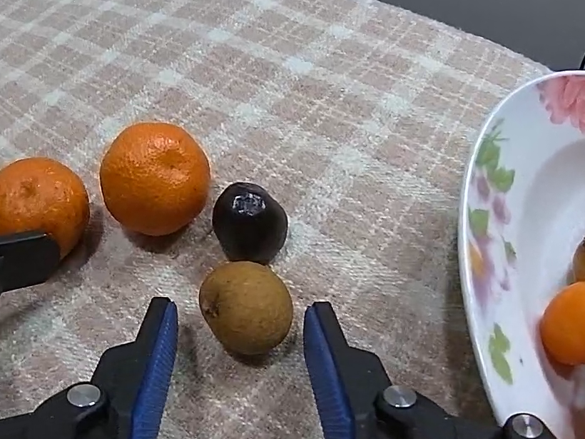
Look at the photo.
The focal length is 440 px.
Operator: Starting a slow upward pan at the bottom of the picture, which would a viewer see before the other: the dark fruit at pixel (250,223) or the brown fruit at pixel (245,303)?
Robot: the brown fruit
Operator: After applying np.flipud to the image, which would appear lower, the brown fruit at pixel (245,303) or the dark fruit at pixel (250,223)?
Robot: the dark fruit
